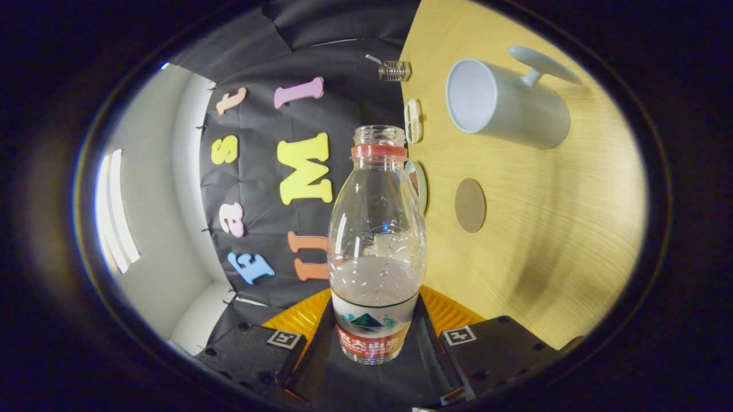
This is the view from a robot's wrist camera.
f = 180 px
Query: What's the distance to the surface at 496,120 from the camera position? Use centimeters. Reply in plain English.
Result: The surface at 496,120 appears at a camera distance of 9.0 cm.
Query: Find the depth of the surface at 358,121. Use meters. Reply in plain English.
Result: From the viewpoint of this photo, the surface at 358,121 is 0.756 m away.
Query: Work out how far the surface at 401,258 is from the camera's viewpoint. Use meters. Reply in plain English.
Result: The camera is separated from the surface at 401,258 by 0.091 m.
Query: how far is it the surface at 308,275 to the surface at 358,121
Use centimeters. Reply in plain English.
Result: The straight-line distance between the surface at 308,275 and the surface at 358,121 is 91.9 cm.
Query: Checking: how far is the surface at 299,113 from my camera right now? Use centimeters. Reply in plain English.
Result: The distance from the camera to the surface at 299,113 is 73.2 cm.
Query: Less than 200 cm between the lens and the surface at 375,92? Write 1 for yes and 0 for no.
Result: 1
